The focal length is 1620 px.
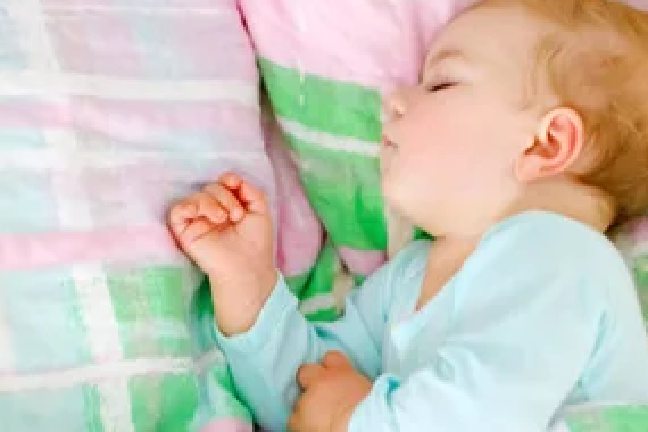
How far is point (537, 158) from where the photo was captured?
1.29 m

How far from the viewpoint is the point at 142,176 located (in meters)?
1.27

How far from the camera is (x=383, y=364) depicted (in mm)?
1365

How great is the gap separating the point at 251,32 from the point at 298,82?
0.20ft

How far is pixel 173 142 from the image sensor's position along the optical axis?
1.30m

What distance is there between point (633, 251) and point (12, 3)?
0.55 m

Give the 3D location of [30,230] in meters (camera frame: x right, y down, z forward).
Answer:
(-0.22, 0.01, 1.22)

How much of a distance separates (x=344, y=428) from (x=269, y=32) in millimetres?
349

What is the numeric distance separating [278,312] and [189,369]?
94 millimetres

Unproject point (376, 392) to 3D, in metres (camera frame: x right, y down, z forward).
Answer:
(0.04, 0.13, 1.22)

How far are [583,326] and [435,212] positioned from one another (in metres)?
0.17

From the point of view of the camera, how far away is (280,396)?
1312 mm

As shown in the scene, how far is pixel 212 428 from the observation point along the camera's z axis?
1.25 metres

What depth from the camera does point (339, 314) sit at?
4.67 feet

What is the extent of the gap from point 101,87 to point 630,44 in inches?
16.5

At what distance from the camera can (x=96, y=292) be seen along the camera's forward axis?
1231 mm

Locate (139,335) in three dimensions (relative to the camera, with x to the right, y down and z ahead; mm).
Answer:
(-141, 91, 1239)

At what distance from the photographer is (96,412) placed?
122 cm
